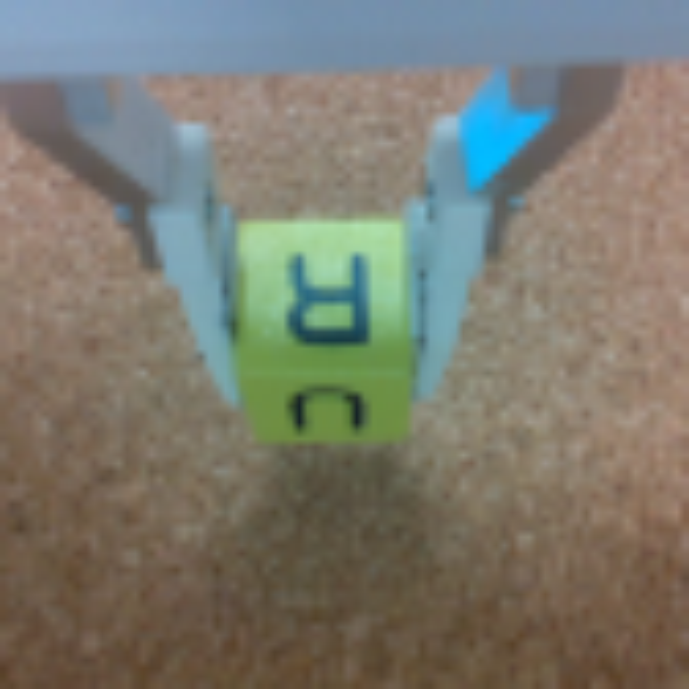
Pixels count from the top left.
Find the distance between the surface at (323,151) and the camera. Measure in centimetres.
28.5 centimetres
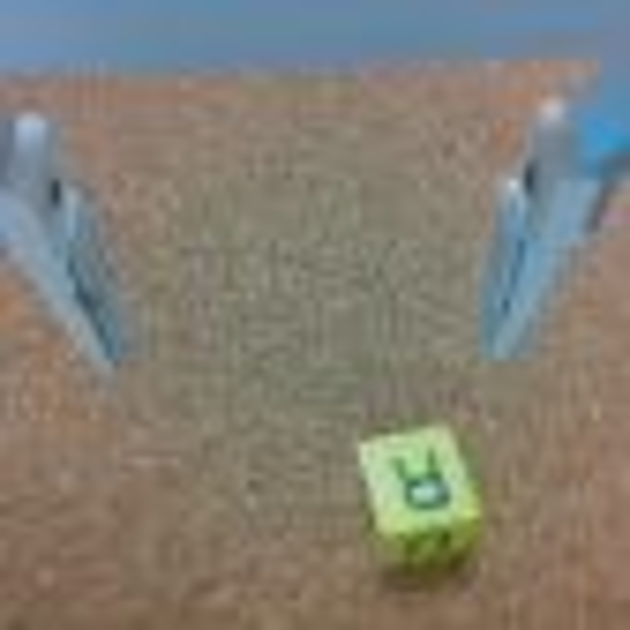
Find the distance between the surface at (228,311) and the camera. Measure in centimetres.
34.2 centimetres
